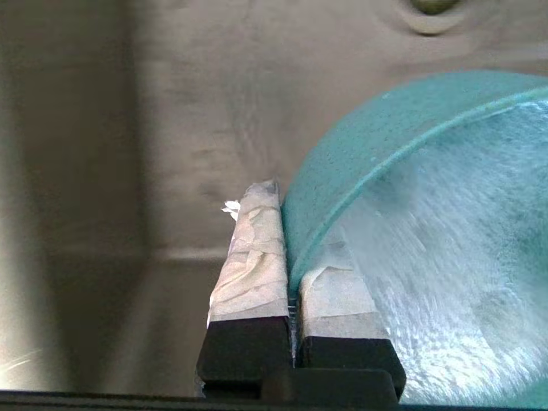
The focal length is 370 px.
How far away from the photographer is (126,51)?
274 mm

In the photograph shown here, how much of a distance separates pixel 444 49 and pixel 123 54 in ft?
0.890

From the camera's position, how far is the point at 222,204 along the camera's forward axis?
1.167 ft

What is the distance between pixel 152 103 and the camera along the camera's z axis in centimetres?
30.9

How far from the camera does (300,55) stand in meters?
0.321

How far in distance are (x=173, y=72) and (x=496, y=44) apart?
282 millimetres

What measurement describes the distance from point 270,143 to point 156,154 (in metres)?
0.103

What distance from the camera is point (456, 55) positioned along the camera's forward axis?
34.0 cm

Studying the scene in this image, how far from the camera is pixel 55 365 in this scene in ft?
0.515

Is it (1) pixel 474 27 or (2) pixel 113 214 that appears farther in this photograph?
(1) pixel 474 27

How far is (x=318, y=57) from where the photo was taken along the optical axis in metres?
0.324

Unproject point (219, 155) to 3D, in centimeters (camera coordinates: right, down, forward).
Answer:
(-5.1, -4.6, 33.8)

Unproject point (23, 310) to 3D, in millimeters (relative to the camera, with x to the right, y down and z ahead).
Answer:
(-95, 40, 132)

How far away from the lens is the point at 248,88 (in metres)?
0.322

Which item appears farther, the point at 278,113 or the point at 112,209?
the point at 278,113

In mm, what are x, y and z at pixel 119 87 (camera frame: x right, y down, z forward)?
(-111, -85, 257)

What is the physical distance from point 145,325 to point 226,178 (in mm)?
148

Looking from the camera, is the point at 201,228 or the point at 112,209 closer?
the point at 112,209

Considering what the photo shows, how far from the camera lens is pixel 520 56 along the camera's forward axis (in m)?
0.348

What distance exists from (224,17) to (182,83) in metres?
0.061

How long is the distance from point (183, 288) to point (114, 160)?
139mm
